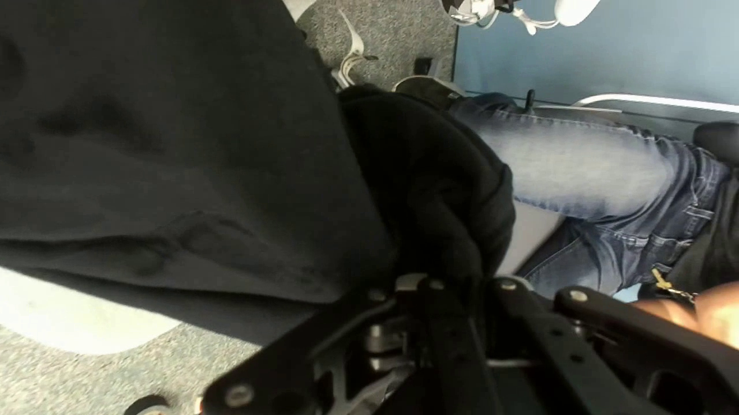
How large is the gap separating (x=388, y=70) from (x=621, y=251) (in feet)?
2.92

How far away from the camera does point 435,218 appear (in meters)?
0.15

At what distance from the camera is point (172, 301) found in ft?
0.57

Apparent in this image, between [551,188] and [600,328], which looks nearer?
[600,328]

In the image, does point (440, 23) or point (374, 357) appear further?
point (440, 23)

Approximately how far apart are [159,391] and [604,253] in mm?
1223

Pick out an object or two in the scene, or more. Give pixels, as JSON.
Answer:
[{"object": "shirt", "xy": [202, 143]}]

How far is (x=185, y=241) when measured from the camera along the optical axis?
0.543 feet

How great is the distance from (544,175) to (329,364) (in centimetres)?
63.8

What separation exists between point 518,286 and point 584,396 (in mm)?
53

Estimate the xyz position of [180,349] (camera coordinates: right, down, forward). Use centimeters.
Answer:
(-55.2, 40.8, 123.2)

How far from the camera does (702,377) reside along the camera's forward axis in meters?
0.10

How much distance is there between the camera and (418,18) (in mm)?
1386

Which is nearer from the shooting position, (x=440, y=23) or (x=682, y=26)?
(x=682, y=26)

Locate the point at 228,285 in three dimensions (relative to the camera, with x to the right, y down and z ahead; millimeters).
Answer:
(-56, 30, 167)

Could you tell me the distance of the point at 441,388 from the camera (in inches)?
3.04

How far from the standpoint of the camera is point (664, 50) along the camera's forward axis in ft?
2.68

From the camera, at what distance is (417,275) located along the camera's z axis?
137 mm
